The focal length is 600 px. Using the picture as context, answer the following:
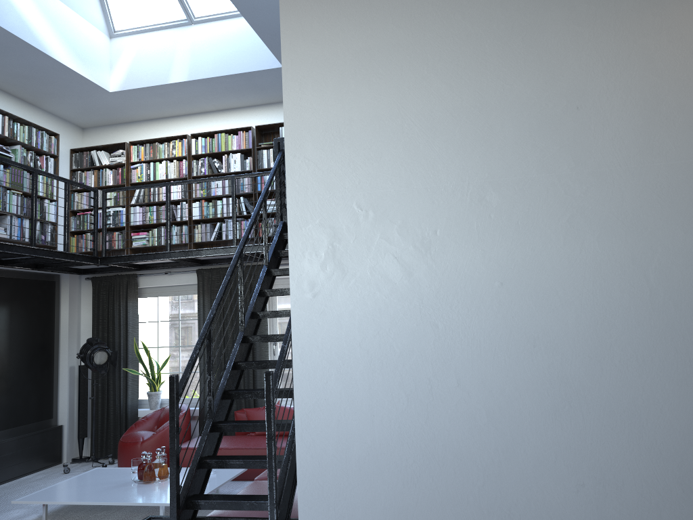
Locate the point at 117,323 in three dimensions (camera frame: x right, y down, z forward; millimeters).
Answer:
(-3025, 1153, 7919)

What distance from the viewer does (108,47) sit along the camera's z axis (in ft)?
24.2

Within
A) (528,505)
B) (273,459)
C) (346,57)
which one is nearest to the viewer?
(528,505)

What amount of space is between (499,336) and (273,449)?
1.38 metres

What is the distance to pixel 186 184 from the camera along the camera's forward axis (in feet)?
25.6

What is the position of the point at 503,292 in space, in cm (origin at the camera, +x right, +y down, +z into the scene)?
(67, 24, 257)

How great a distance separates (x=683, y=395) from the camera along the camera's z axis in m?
2.37

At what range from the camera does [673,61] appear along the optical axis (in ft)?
8.34

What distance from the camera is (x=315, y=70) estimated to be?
9.51ft

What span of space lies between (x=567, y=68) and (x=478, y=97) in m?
0.40

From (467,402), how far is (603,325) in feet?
2.11

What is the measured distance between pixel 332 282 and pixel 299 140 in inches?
27.6

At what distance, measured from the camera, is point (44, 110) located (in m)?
7.80

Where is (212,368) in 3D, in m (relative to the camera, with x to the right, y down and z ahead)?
(-0.85, 0.84, 3.79)

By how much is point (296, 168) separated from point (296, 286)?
0.56m

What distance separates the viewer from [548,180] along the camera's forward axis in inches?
102

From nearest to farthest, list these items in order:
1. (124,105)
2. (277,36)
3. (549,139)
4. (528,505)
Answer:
(528,505) < (549,139) < (277,36) < (124,105)

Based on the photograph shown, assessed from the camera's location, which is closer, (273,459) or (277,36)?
(273,459)

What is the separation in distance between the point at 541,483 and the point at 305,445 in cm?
101

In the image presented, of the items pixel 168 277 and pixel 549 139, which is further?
pixel 168 277

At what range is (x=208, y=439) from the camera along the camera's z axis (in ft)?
12.1

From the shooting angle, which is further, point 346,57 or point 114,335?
point 114,335

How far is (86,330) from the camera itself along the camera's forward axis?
26.8ft
